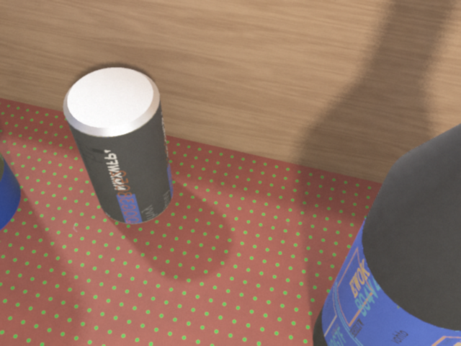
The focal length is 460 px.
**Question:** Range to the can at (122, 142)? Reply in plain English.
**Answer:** Approximately 0.310 m.

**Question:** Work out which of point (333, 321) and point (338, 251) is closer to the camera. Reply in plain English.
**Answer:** It looks like point (333, 321) is nearer.

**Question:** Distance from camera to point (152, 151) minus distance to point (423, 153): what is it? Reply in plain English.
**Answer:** The gap is 0.152 m.

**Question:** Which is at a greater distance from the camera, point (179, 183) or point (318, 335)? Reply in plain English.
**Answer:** Point (179, 183) is farther.

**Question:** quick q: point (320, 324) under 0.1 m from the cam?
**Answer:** No.

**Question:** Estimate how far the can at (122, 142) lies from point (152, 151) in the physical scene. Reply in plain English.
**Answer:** About 0.031 m.

